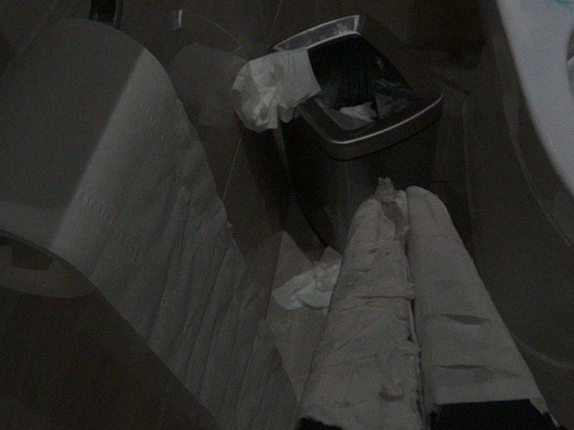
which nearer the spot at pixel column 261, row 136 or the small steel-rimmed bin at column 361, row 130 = small steel-rimmed bin at column 361, row 130
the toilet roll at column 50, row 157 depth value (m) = 0.20
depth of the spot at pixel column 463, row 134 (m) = 1.03
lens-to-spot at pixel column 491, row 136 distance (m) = 0.80
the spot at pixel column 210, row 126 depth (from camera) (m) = 0.59
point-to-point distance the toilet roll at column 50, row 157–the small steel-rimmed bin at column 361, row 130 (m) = 0.47
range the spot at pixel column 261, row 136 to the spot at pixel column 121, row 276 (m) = 0.57
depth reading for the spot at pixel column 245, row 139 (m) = 0.71
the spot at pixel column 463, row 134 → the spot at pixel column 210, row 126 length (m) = 0.63
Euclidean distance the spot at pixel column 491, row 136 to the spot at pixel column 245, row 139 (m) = 0.39
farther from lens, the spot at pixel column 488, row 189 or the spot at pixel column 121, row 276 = spot at pixel column 488, row 189
